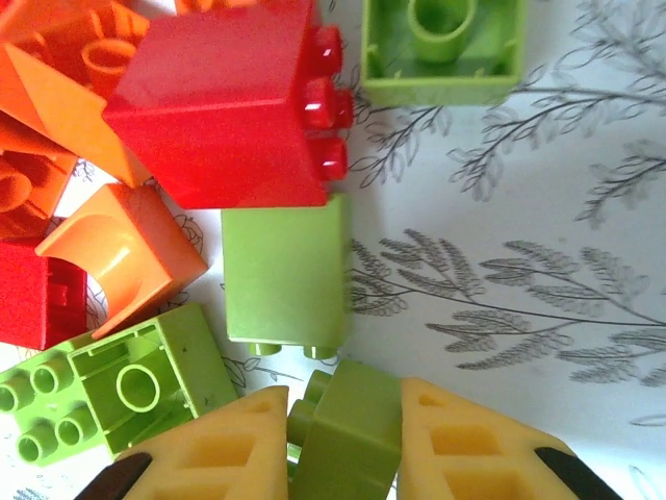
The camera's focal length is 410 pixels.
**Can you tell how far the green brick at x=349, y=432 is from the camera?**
Approximately 0.078 metres.

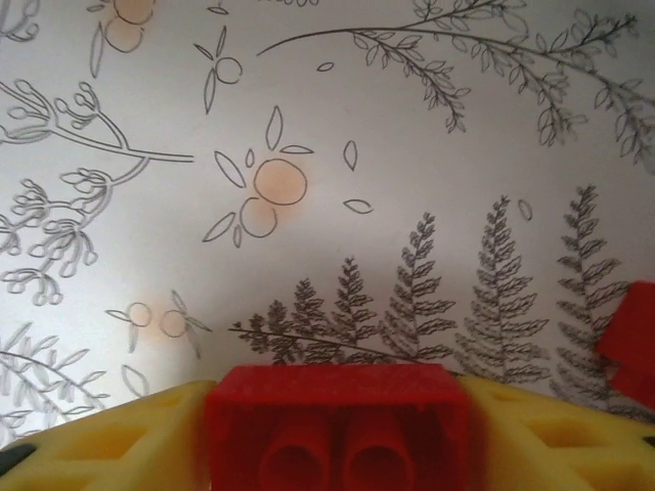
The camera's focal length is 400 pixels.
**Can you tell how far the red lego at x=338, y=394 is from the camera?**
Approximately 0.073 metres.

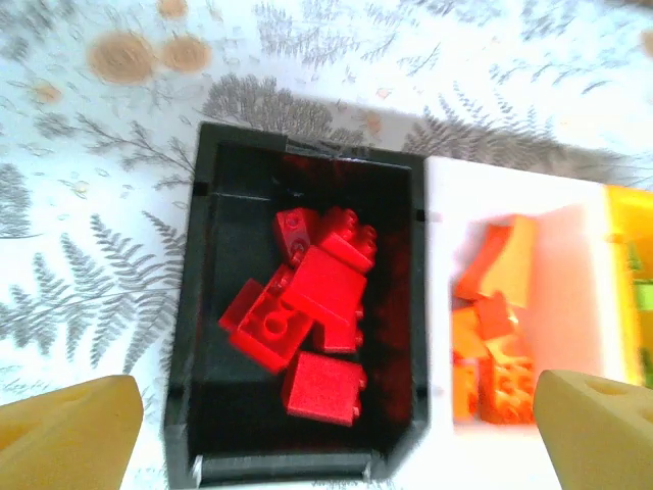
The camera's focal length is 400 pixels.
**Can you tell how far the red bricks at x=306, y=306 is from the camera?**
Approximately 0.213 metres.

